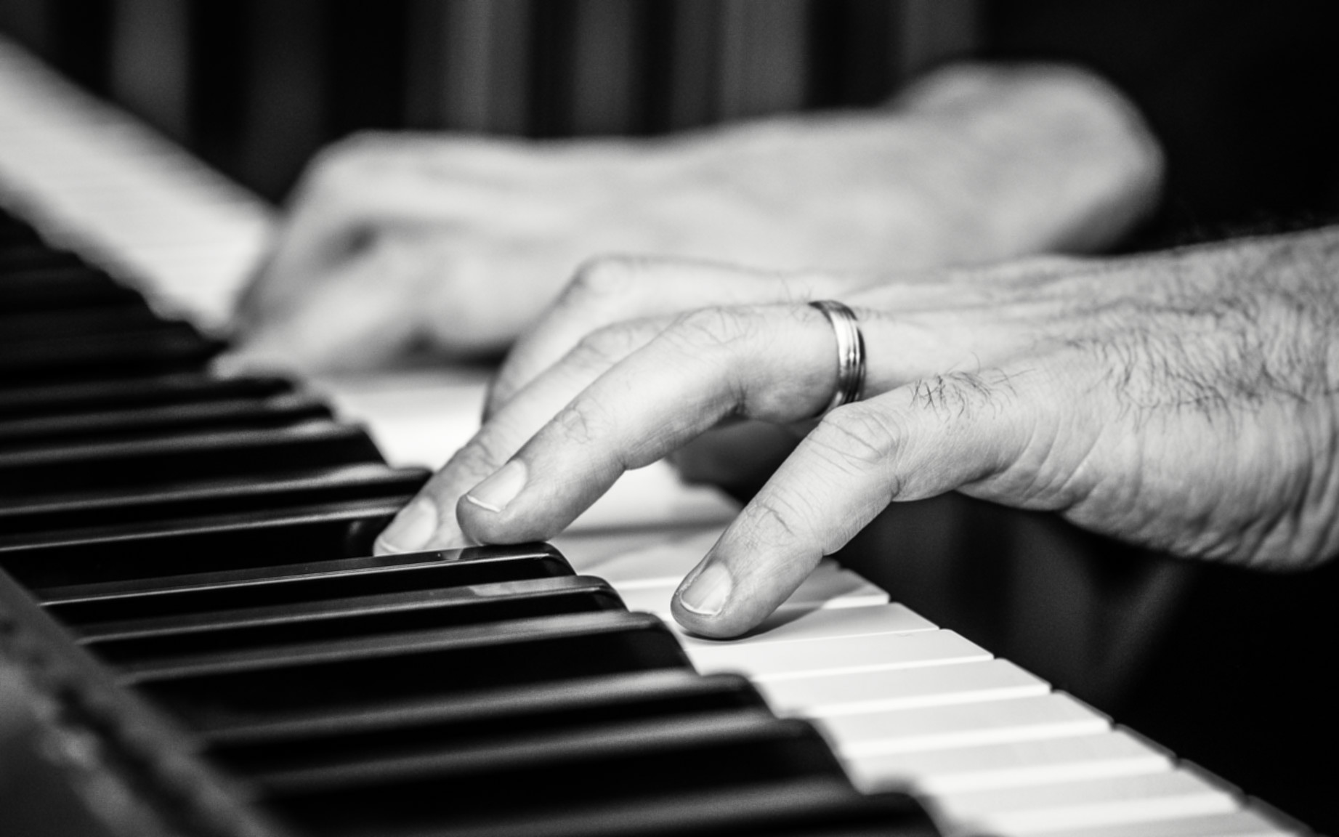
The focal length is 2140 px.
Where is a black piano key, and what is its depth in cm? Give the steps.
Location: (549, 774)
Opposite edges: (264, 802), (827, 746)
Span in the image = sqrt((827 - 264)^2 + (802 - 746)^2) = 566 px
Actual span: about 7.9 cm
Distance from the camera = focal length * actual span / span in the image = 2140 * 7.9 / 566 = 29.9 cm
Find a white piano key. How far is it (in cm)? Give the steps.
Location: (1011, 765)
Opposite edges: (853, 776), (1164, 754)
Span in the image = sqrt((1164 - 853)^2 + (776 - 754)^2) = 312 px
Actual span: about 4.8 cm
Distance from the camera = focal length * actual span / span in the image = 2140 * 4.8 / 312 = 32.9 cm
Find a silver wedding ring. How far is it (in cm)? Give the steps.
Location: (845, 352)
Opposite edges: (840, 303), (851, 402)
Span in the image = sqrt((851 - 840)^2 + (402 - 303)^2) = 100 px
Actual span: about 2.0 cm
Distance from the camera = focal length * actual span / span in the image = 2140 * 2.0 / 100 = 42.8 cm
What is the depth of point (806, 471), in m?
0.389
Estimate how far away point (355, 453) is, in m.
0.435
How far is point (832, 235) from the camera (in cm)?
64.2
